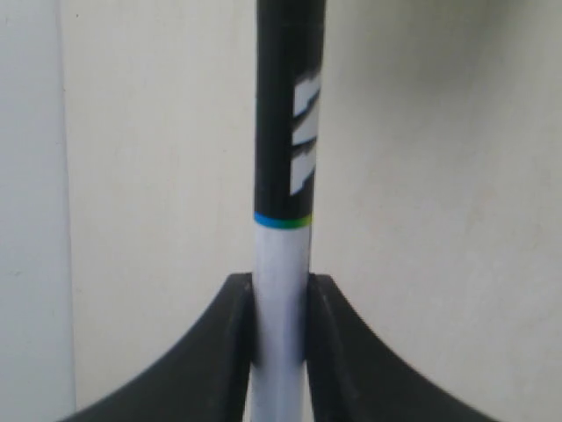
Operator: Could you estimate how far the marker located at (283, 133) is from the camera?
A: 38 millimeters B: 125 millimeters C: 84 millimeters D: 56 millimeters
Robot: C: 84 millimeters
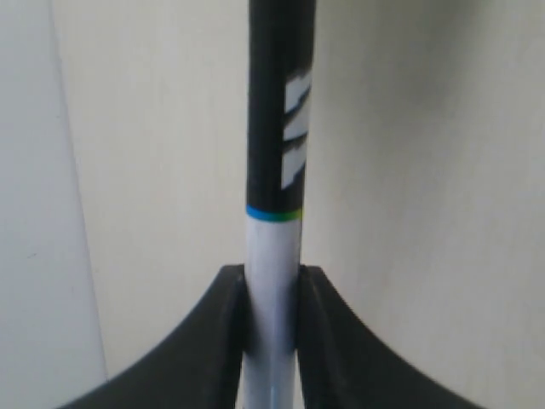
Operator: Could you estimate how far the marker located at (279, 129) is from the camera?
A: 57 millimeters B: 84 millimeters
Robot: B: 84 millimeters
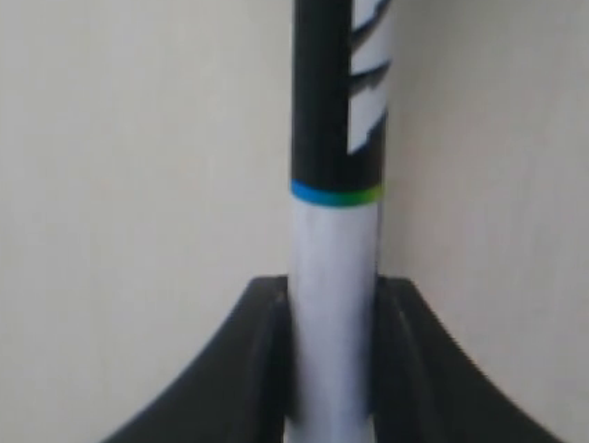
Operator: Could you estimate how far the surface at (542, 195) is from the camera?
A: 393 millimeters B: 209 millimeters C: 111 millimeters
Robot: C: 111 millimeters
